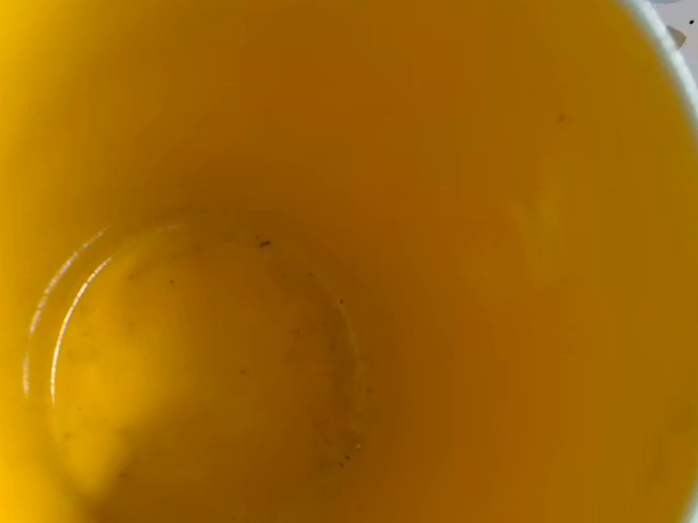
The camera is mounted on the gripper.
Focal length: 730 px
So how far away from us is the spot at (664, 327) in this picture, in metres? The camera is 0.088 m from the spot at (664, 327).
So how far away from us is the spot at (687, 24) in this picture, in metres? The camera is 0.733 m from the spot at (687, 24).
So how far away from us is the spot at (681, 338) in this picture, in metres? The camera is 0.086 m from the spot at (681, 338).
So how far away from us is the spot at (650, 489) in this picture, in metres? The camera is 0.081 m from the spot at (650, 489).
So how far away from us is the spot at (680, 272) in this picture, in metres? The camera is 0.087 m from the spot at (680, 272).
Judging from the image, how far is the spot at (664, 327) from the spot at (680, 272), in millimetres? It comes to 6 mm.
